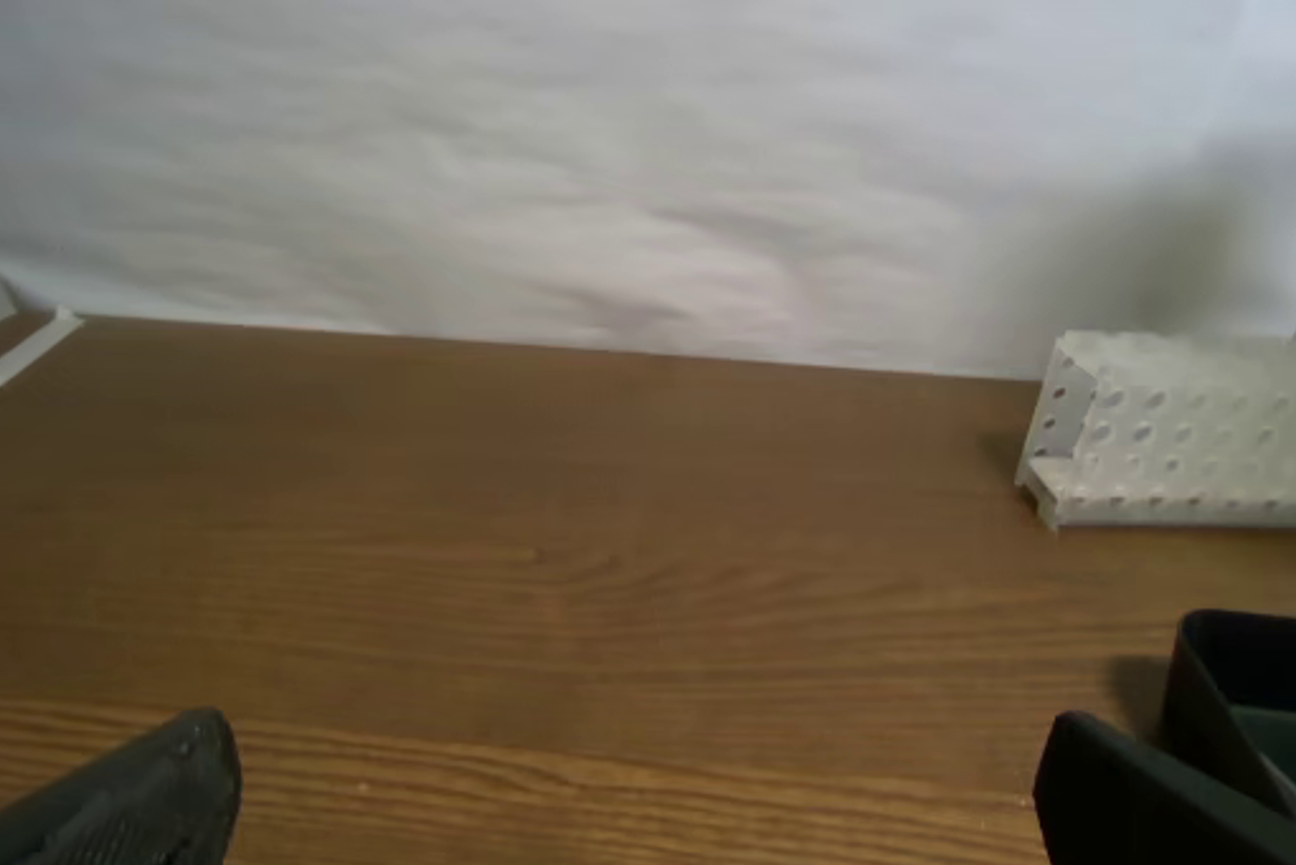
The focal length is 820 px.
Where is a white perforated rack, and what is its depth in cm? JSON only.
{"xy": [1198, 432], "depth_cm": 42.3}
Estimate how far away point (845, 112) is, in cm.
54.5
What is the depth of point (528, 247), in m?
0.614
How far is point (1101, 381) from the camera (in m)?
0.412
